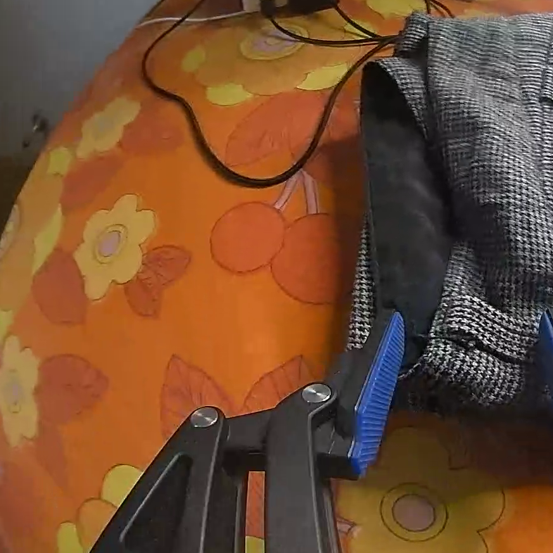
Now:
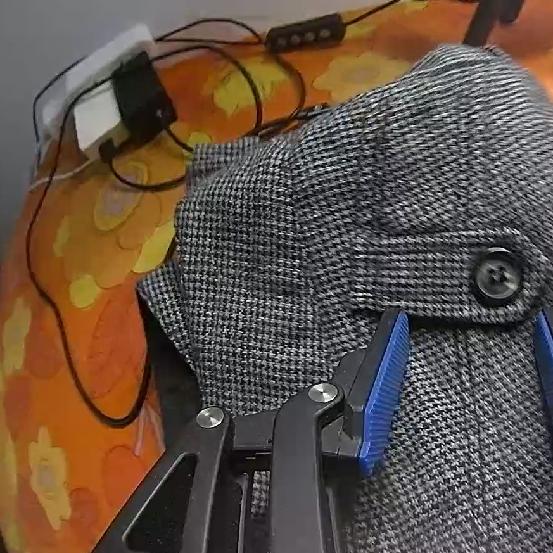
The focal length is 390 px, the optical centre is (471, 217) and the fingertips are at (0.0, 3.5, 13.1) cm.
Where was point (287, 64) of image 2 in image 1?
[431, 0]
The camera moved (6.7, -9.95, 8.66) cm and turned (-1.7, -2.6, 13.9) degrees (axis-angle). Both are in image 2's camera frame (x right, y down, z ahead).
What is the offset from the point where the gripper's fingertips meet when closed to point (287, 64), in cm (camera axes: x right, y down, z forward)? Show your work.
Same point in image 1: (431, 0)
Lens distortion: too large to triangulate
Depth ~ 26.6 cm
Right of the camera ~ -14.5 cm
Down from the camera ~ -12.1 cm
Offset = (right, down, depth) - fingertips = (-14.5, -12.1, 26.6) - (0.0, 3.5, 13.1) = (-14.5, -15.6, 13.5) cm
Between the fingers? no
